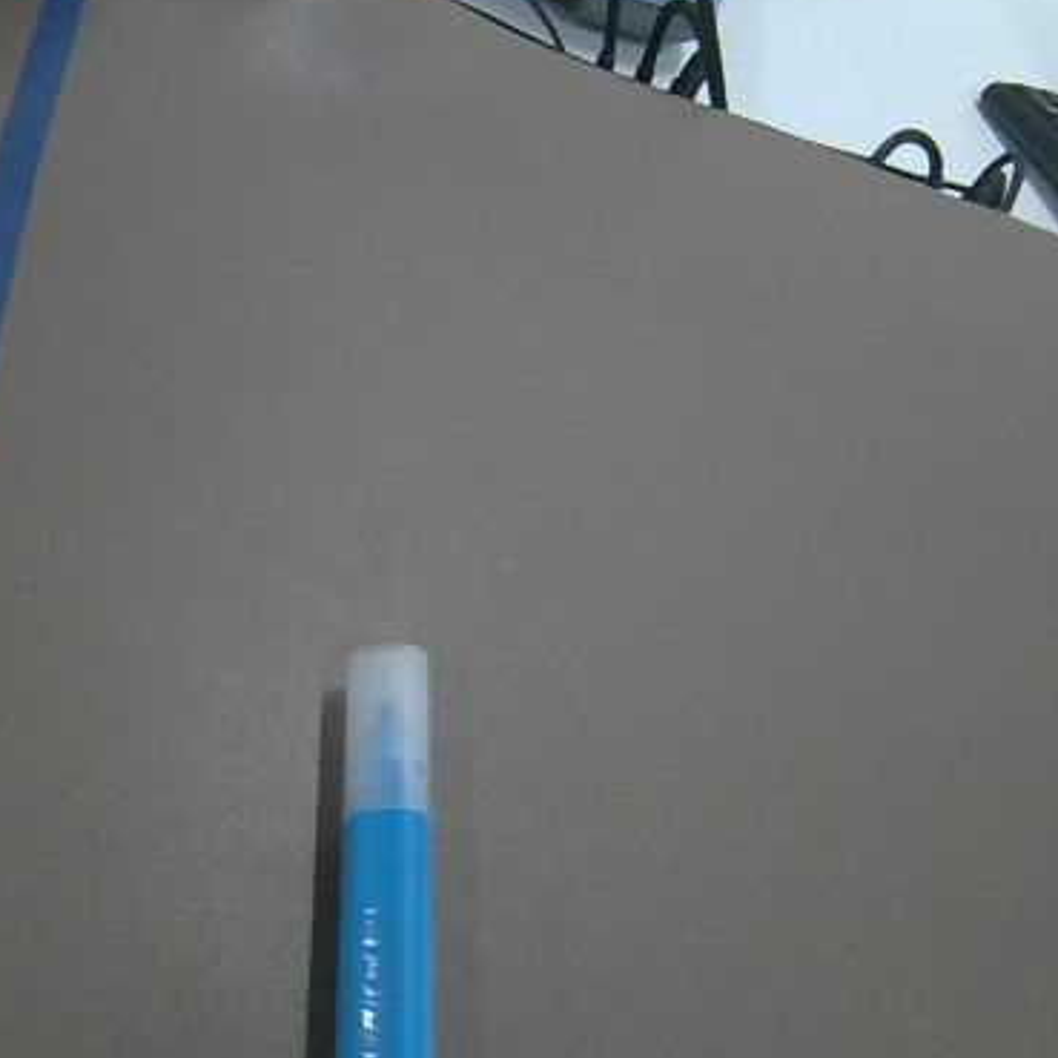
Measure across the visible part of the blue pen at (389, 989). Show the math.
Physical size ≈ 1.6 cm
Endpoints: (339, 989), (431, 989)
Size in pixels = 431 - 339 = 92 px
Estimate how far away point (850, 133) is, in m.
0.706
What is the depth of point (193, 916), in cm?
22.1
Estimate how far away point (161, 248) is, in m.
0.310
